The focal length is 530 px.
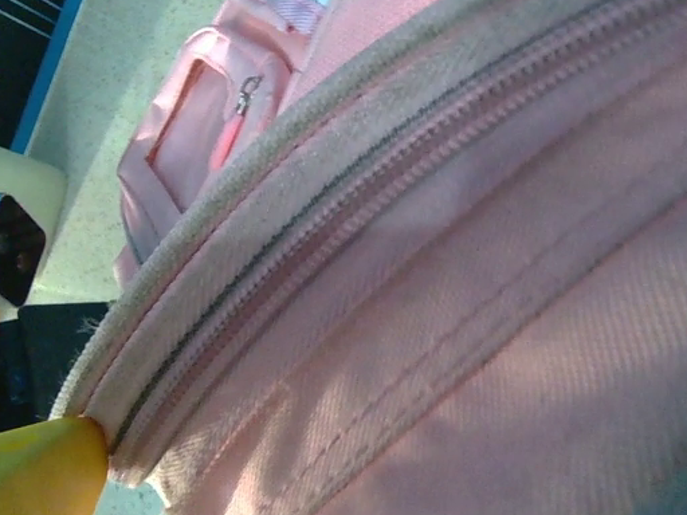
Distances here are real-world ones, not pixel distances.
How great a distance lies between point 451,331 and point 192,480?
53 millimetres

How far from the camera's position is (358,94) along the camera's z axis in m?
0.074

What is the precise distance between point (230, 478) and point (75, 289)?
1.375 ft

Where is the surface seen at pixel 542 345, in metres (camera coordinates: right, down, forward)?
(0.028, 0.012, 0.072)

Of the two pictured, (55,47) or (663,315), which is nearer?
(663,315)

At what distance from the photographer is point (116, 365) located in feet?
0.284

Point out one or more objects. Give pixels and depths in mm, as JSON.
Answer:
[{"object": "closed zip track", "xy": [345, 224], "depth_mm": 78}]

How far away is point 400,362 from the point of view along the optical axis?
0.077 metres

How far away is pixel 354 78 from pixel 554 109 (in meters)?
0.030

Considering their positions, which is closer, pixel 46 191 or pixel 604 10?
pixel 604 10

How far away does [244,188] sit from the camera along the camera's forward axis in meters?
0.077

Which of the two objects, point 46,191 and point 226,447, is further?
point 46,191

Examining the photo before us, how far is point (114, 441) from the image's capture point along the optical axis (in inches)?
3.64

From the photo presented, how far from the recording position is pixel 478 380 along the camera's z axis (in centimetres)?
7.6

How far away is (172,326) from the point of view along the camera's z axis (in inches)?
3.26

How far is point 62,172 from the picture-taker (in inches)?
19.93

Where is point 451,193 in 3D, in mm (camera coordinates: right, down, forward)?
(16, -10, 78)

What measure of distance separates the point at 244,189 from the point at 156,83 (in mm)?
421
